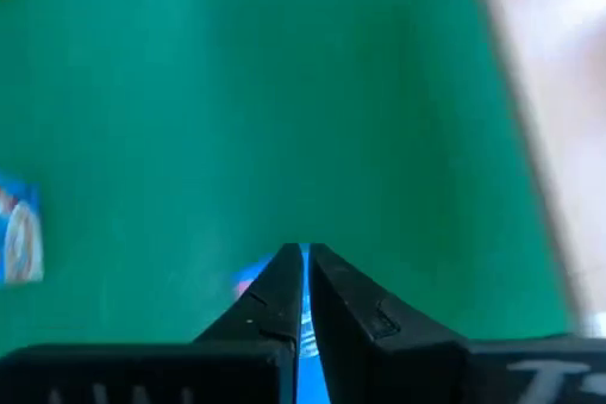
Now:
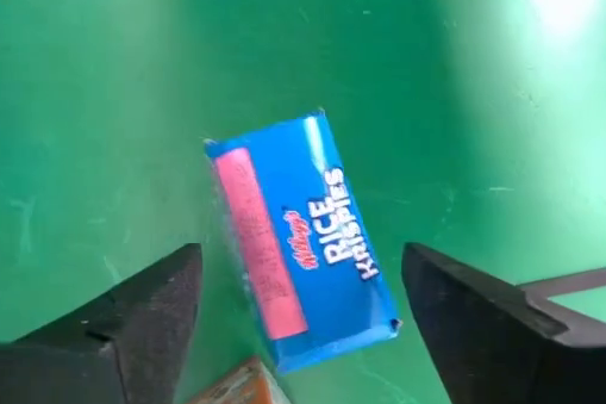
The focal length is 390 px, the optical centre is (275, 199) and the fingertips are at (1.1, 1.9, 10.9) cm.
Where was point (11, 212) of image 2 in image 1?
[93, 285]
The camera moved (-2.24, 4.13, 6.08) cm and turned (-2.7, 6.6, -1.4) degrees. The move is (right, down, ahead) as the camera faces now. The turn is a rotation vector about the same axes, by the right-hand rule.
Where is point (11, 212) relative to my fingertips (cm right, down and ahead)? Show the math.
Same point in image 1: (93, 285)
Lens distortion: small
Corrected for the turn = (93, 285) rotated by (2.7, -6.6, 1.4) degrees = (35, 265)
Shift in y = 265 - 212 = 53 px
Pixels from centre = 265 - 199 = 66 px
Depth = (focal length * move down - pixels from centre * move ahead) / shift = (390 * 4.13 - 66 * 6.08) / 53 = (1610.7 - 401.28) / 53 = 1209.42 / 53 = 22.8 cm
Right of the camera: about -15.7 cm
Down from the camera: about 0.8 cm
Offset = (right, down, depth) - fingertips = (-15.7, 0.8, 22.8) - (1.1, 1.9, 10.9) = (-16.8, -1.1, 11.9) cm
Between the fingers? no
